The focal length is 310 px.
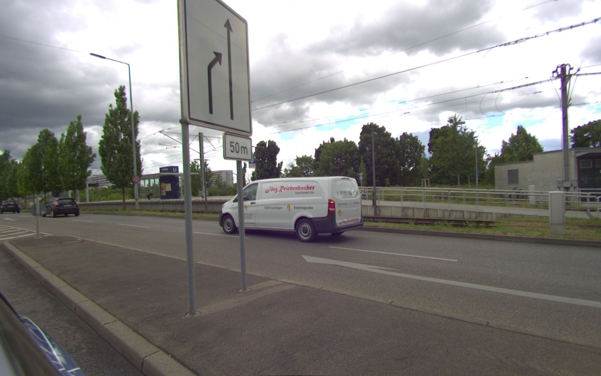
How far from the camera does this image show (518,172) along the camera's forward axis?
91.9ft

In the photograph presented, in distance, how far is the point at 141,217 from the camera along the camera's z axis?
805 inches

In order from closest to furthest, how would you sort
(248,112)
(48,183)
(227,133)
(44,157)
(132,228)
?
(227,133) < (248,112) < (132,228) < (48,183) < (44,157)

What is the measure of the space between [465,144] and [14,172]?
215ft

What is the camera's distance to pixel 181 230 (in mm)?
12916

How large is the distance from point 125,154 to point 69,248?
19.7 metres

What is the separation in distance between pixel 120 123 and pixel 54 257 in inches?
888

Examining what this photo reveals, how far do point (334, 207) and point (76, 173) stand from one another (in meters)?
33.3

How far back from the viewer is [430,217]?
53.1 ft

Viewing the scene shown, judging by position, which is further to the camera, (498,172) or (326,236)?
(498,172)

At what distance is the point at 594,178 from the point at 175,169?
3685 centimetres

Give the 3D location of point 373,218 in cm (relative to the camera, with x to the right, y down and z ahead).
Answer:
(213, 84, 858)

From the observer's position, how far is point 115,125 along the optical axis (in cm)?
2562

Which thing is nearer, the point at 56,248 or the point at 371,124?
the point at 56,248

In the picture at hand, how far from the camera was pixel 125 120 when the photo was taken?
2743cm

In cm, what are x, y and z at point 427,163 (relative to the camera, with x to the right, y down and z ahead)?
(1492, -259, 3532)

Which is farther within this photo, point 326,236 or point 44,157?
point 44,157

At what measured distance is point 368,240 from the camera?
29.6 ft

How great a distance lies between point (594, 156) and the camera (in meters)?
22.3

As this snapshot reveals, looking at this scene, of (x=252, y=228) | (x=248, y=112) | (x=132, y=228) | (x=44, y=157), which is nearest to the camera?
(x=248, y=112)

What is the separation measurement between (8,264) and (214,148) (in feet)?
86.5

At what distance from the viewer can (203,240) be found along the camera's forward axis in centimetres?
977

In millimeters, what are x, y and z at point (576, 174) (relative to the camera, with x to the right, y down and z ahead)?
(20135, -848, 22379)
